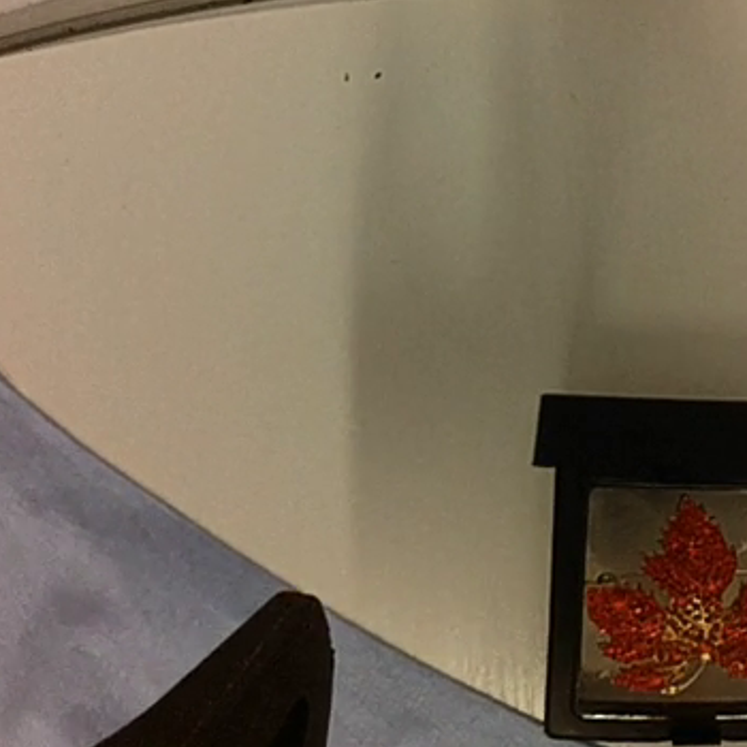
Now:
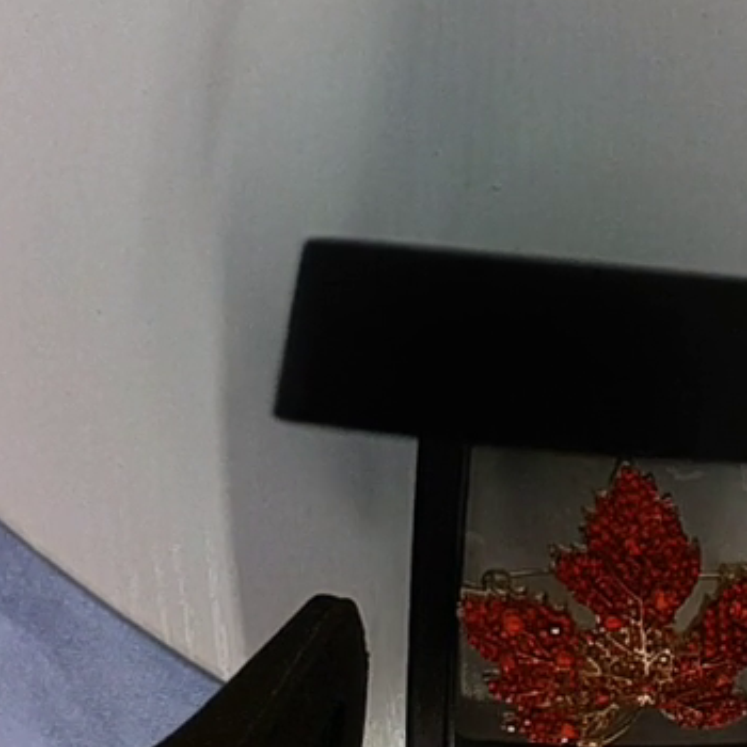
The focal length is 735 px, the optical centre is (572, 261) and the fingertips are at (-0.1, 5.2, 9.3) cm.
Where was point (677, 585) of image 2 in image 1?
[722, 575]
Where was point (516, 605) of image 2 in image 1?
[620, 593]
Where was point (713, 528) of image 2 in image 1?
[744, 536]
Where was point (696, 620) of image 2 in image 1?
[736, 598]
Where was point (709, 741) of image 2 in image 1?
out of view
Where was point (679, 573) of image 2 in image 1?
[723, 567]
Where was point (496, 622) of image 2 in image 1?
[608, 604]
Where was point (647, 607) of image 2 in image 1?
[704, 590]
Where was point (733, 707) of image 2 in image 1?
out of view
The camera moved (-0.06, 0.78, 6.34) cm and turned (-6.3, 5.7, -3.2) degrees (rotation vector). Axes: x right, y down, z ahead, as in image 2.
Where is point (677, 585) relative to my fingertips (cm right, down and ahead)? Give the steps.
In image 1: (722, 575)
Lens distortion: too large to triangulate
Estimated depth ≈ 9.7 cm
Right of the camera ≈ 1.5 cm
Down from the camera ≈ 4.6 cm
From the fingertips = (right, down, depth) - fingertips = (1.5, 4.6, 9.7) - (-0.1, 5.2, 9.3) = (1.6, -0.6, 0.4) cm
Between the fingers? maybe
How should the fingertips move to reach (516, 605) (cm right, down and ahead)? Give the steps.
In image 1: (620, 593)
Lens distortion: noticeable, but triangulation still works here
With the camera's turn undone = (620, 593) rotated by (6.3, -5.7, 3.2) degrees = (531, 500)
Shift in y = 500 - 605 = -105 px
Pixels from centre = 500 - 261 = 239 px
Depth = (focal length × move down - pixels from centre × move ahead) / shift = (735 × 0.78 - 239 × 6.34) / (-105) = (573.3 - 1515.26) / (-105) = -941.96 / (-105) = 9.0 cm
Right of the camera ≈ -0.7 cm
Down from the camera ≈ 4.6 cm
From the fingertips = (right, down, depth) - fingertips = (-0.7, 4.6, 9.0) - (-0.1, 5.2, 9.3) = (-0.6, -0.6, -0.3) cm
Between the fingers? yes
